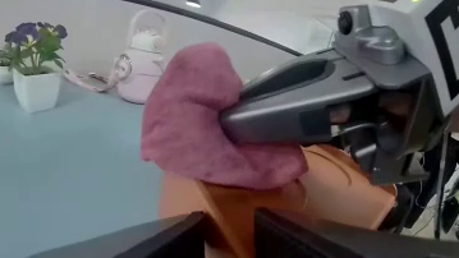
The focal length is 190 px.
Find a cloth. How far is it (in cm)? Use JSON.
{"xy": [186, 141], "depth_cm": 11.3}
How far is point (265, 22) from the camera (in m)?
4.432
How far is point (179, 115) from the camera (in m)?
0.113
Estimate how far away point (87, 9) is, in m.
0.434
